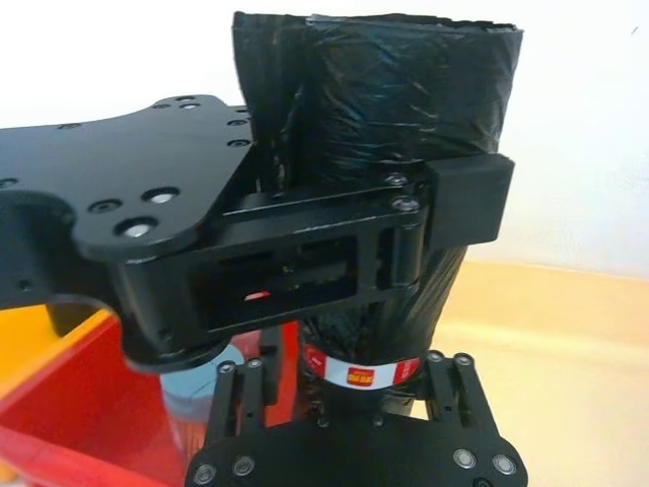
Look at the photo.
I want to know how far the surface at 68,174 is from the camera. Use millimetres. Number only. Answer: 80
Compute the depth of the surface at 297,163 in camera coordinates. Use millimetres. Number only. Answer: 97
Does the surface at 151,327 appear closer to the camera than the surface at 19,103 in this picture? Write 1 for yes and 0 for no. Answer: 1
